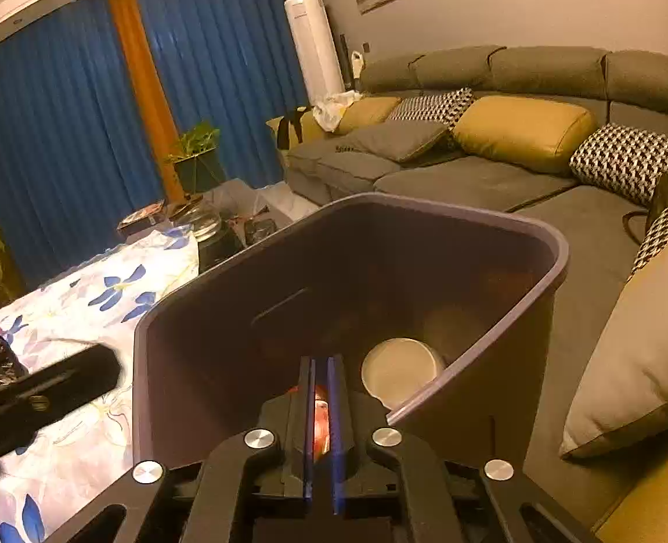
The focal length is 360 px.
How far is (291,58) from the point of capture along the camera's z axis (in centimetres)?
292.1

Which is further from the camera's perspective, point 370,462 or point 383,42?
point 383,42

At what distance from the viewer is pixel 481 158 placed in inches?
57.62

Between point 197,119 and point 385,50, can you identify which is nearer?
point 385,50

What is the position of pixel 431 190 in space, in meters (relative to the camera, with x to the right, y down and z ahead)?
(0.345, -0.287, 1.217)

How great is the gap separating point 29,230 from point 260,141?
7.786ft

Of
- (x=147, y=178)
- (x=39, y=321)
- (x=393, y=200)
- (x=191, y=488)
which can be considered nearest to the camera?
(x=191, y=488)

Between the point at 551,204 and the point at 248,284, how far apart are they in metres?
0.973

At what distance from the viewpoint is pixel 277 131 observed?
2.540 meters

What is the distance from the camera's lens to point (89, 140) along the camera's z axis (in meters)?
2.444

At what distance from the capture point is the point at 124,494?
54 mm

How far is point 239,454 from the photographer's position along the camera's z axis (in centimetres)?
7.0

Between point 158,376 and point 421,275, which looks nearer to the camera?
point 158,376

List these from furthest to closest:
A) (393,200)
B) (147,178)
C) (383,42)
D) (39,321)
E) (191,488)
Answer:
(147,178) → (383,42) → (39,321) → (393,200) → (191,488)

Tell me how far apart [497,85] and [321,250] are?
1.684 meters

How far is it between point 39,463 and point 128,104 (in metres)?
3.203

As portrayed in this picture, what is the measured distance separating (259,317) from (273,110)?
3.166 m

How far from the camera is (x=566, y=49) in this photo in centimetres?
108.9

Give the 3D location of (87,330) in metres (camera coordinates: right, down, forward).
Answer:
(-0.288, 0.067, 0.345)

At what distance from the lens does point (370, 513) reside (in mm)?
66

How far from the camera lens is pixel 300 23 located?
260.7cm

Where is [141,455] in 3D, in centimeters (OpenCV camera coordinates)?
(-8.3, 8.0, 12.5)

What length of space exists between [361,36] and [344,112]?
977mm
